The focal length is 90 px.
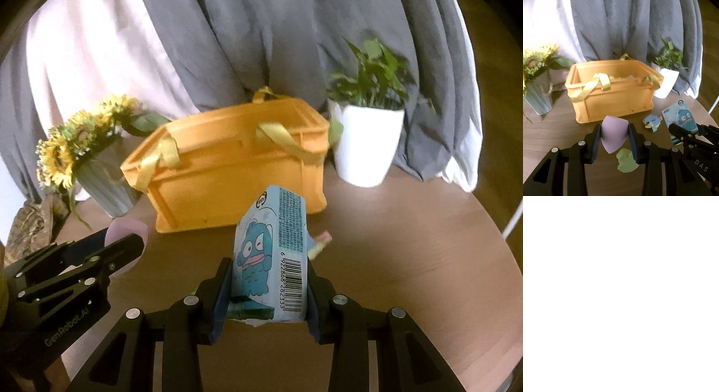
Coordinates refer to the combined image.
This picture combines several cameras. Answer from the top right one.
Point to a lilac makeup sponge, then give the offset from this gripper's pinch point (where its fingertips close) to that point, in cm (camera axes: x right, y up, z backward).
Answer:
(613, 134), offset (0.1, -0.2, 2.5)

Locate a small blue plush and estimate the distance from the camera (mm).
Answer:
[652,122], 263 mm

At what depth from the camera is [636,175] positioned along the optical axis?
16.6 cm

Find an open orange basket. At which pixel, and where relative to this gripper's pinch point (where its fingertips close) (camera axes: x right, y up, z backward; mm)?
(612, 89), offset (-12, 63, -105)

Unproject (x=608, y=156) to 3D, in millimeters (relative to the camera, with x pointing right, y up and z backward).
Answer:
(-29, -150, -204)

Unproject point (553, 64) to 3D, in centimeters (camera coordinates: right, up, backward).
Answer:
(-26.8, 13.9, -28.3)

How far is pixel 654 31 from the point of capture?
0.367 metres

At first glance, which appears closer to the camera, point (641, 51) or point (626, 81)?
point (626, 81)

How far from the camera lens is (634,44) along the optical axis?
0.354 meters

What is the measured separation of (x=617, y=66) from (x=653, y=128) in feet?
0.912

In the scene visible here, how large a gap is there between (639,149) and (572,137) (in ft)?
0.787

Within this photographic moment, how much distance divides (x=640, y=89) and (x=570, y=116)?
25.8cm

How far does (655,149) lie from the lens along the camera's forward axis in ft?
0.216

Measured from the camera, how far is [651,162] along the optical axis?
0.052 meters

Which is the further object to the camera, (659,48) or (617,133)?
(659,48)

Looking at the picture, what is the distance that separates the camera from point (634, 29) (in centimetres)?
31.0

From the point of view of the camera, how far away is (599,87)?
8.24 inches

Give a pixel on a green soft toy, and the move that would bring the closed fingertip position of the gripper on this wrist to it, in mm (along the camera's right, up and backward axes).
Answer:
(627, 161), offset (25, -98, -40)

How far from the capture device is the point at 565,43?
283 mm

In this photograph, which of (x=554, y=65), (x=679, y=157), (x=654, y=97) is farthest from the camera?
(x=654, y=97)

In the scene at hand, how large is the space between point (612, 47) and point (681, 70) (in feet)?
1.296
